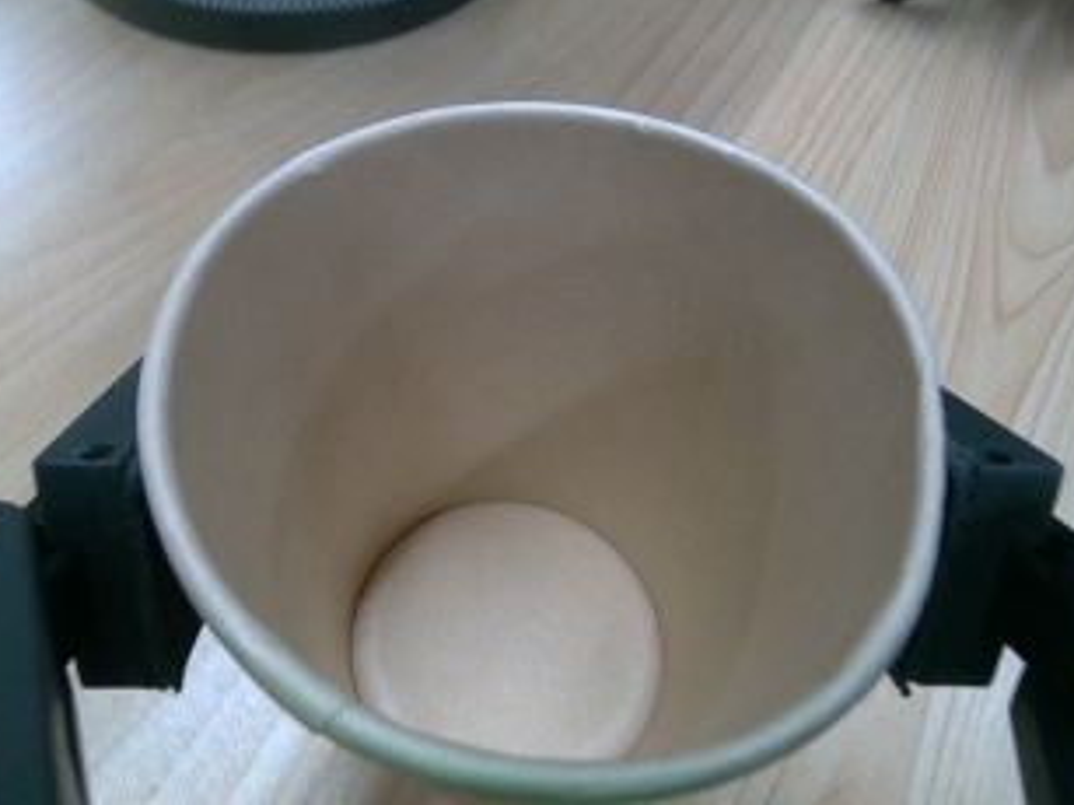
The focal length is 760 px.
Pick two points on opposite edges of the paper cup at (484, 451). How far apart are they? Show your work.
Physical size: about 7.4 cm
Endpoints: (141, 451), (939, 451)
Apparent size = 939 - 141 = 798 px
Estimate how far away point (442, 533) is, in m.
0.162
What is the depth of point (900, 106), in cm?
25.9
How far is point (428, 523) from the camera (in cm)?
16.2
